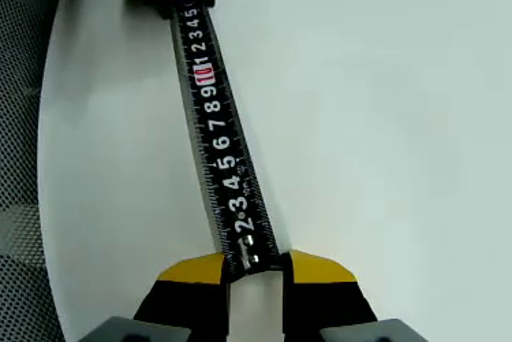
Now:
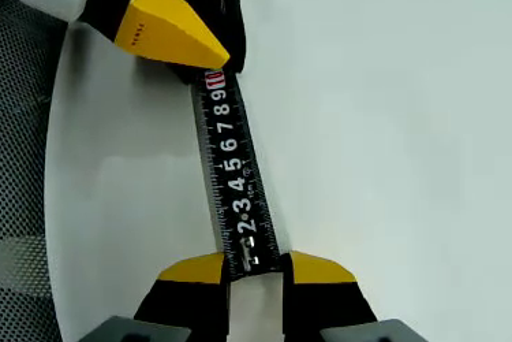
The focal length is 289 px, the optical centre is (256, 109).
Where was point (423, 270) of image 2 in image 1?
[397, 181]
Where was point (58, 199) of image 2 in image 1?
[50, 135]
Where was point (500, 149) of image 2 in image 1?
[466, 76]
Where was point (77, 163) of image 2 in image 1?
[69, 101]
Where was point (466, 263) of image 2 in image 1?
[442, 179]
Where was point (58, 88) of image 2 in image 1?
[53, 43]
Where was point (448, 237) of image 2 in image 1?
[419, 151]
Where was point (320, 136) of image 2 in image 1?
[285, 58]
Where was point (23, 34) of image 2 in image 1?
[21, 2]
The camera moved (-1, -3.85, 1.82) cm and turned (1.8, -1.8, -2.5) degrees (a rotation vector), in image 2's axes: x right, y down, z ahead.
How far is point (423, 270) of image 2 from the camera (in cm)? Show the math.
Same point in image 1: (397, 181)
Lens distortion: too large to triangulate
Depth by eye ≈ 11.7 cm
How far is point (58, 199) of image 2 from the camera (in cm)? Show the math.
Same point in image 1: (50, 135)
Lens distortion: too large to triangulate
Depth by eye ≈ 14.0 cm
